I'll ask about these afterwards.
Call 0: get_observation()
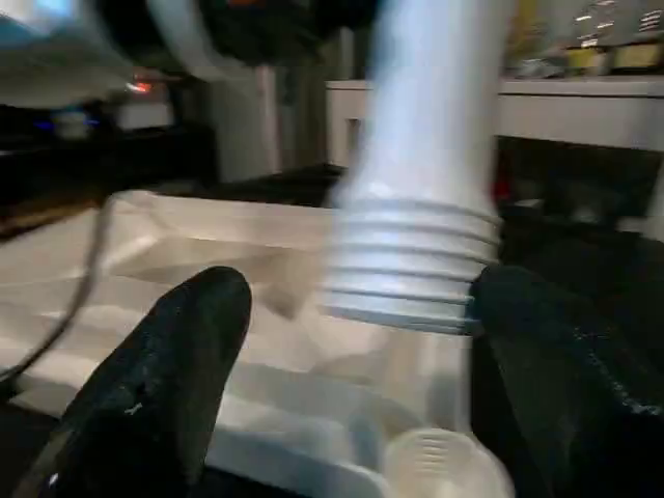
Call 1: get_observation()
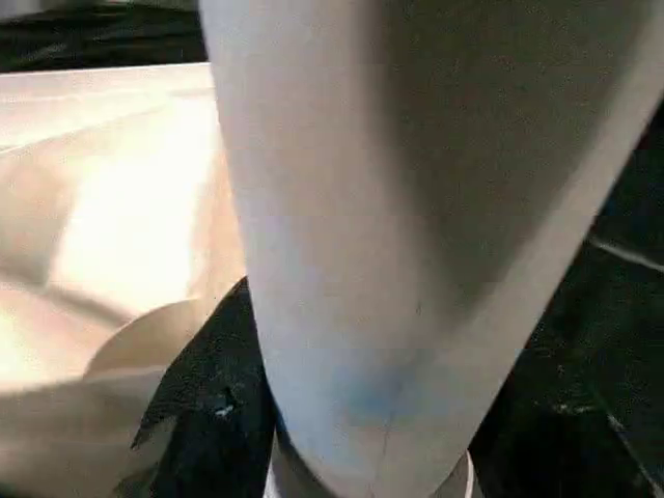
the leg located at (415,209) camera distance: 45 millimetres
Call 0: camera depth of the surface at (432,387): 245 millimetres
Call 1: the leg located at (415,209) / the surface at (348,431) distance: 43 millimetres
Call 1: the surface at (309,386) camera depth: 66 millimetres
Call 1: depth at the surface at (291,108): 41 millimetres
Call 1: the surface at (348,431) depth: 69 millimetres
